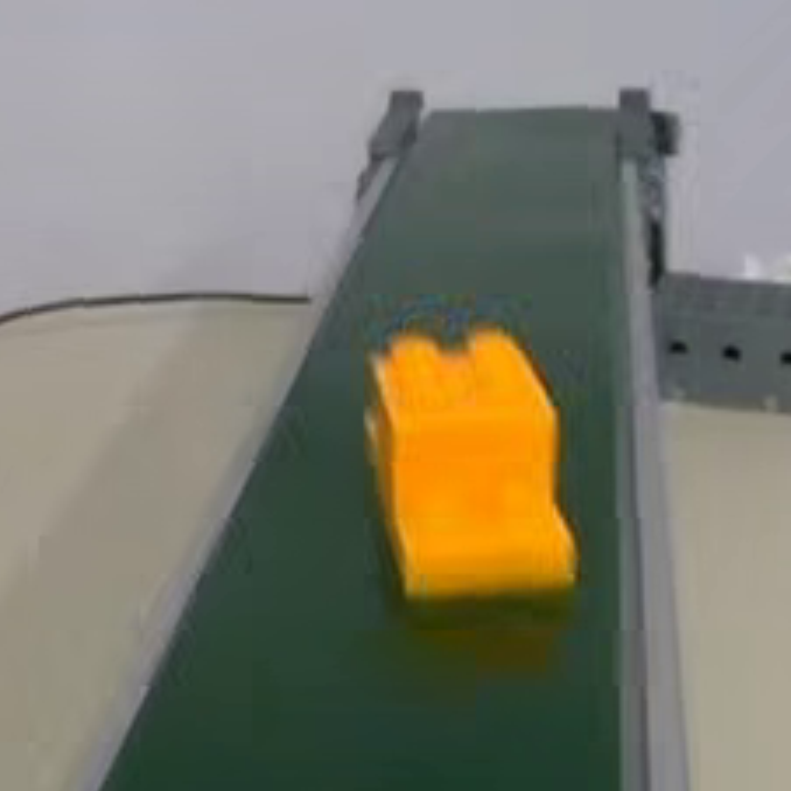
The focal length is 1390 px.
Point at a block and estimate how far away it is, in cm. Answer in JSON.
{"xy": [463, 460], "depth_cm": 24.6}
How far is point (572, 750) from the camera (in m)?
0.203
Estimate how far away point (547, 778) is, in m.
0.198
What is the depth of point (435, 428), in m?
0.245
